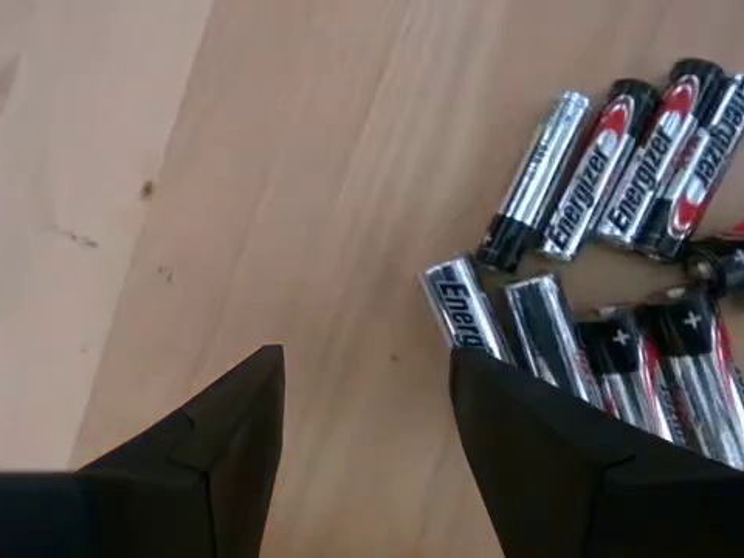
If one sentence says the shiny silver cylindrical battery at [537, 299] is not left of centre and another says the shiny silver cylindrical battery at [537, 299] is not right of centre, which sentence is wrong, the first or the second?
the second
Suppose the thin dark battery at [685, 194] gets towed away from the shiny silver cylindrical battery at [537, 299]. Which side of the thin dark battery at [685, 194] is at the back, right or left?
left
Moving the thin dark battery at [685, 194] which way, right or left, would make it less off-centre in the picture?
left
